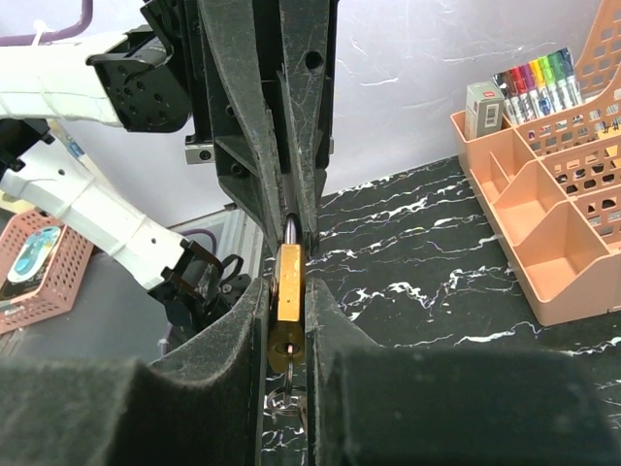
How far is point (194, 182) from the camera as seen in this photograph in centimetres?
81.2

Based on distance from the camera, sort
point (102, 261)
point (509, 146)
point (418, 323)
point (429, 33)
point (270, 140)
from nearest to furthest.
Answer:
point (270, 140) < point (418, 323) < point (509, 146) < point (429, 33) < point (102, 261)

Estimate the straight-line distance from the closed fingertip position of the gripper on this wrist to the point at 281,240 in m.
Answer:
0.02

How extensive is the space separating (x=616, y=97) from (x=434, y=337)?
14.99 inches

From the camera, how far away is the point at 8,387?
32 millimetres

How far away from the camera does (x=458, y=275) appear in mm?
524

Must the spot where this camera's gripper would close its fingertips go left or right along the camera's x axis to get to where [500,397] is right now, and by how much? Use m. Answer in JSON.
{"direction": "right", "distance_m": 0.022}

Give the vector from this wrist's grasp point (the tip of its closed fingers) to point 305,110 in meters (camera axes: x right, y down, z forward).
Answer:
(0.005, -0.069, 0.024)

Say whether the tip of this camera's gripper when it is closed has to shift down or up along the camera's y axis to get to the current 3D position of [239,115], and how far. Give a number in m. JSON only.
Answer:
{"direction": "up", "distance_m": 0.066}

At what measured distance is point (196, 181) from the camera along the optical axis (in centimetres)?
81.2

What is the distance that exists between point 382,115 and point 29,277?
751 mm

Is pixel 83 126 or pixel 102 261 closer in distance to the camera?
pixel 83 126

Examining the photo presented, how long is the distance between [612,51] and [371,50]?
12.67 inches

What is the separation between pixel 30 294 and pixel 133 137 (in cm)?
34.2

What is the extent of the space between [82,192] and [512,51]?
624 millimetres

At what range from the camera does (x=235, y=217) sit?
2.687 feet

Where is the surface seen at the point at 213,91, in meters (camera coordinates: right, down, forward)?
(-0.044, -0.065, 0.193)

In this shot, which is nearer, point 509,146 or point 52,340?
point 509,146

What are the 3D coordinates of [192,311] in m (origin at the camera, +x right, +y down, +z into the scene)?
(-0.146, 0.096, 0.518)

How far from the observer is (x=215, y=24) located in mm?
168

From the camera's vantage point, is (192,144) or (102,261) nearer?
(192,144)

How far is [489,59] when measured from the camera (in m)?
0.64

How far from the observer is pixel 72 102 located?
328mm

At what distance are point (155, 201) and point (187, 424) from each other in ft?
2.80

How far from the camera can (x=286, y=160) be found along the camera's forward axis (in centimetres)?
17.2

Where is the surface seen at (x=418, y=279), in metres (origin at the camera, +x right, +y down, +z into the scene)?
(0.140, 0.060, 0.542)

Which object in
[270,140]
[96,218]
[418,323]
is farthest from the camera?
[418,323]
